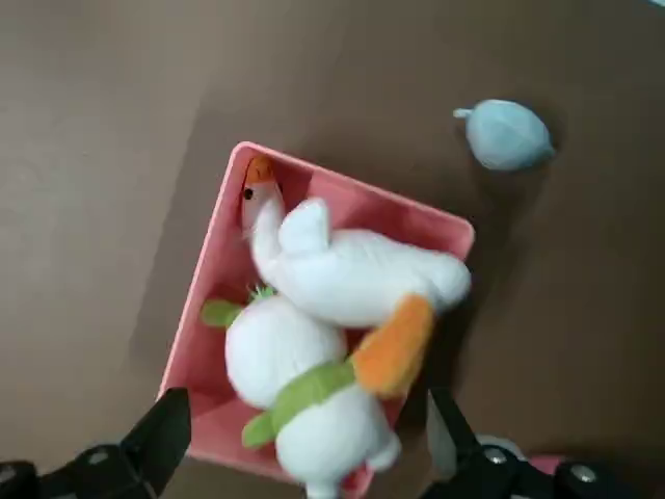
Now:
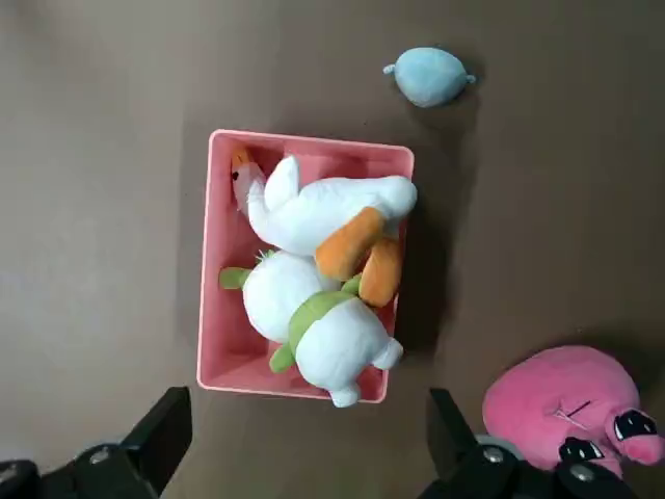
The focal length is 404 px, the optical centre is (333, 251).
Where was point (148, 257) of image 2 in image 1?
[116, 258]
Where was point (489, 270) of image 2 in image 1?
[505, 362]
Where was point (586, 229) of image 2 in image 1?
[617, 341]
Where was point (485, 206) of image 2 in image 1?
[521, 292]
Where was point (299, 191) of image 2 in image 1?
[329, 246]
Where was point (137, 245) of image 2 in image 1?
[106, 242]
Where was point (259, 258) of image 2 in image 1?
[253, 294]
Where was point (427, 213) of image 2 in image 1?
hidden
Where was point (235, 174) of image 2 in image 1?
[248, 191]
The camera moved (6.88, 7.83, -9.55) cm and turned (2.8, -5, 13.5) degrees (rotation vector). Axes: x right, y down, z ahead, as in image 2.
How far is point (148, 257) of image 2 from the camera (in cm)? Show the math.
In image 1: (116, 258)
Lens distortion: small
With the camera's turn undone = (116, 258) rotated by (-2.8, 5, -13.5) degrees = (168, 322)
Disparity in y = 322 - 257 = 65 px
Pixels from centre = 322 - 251 = 71 px
Depth = (focal length × move down - pixels from centre × move ahead) / disparity = (404 × 7.83 - 71 × (-9.55)) / 65 = (3163.32 - (-678.05)) / 65 = 3841.37 / 65 = 59.1 cm
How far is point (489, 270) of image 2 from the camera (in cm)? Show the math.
In image 1: (505, 362)
Lens distortion: small
With the camera's turn undone = (505, 362) rotated by (-2.8, 5, -13.5) degrees = (576, 339)
Disparity in x = 576 - 489 = 87 px
Pixels from centre = 576 - 333 = 243 px
Depth = (focal length × move right - pixels from centre × move ahead) / disparity = (404 × 6.88 - 243 × (-9.55)) / 87 = (2779.52 - (-2320.65)) / 87 = 5100.17 / 87 = 58.6 cm
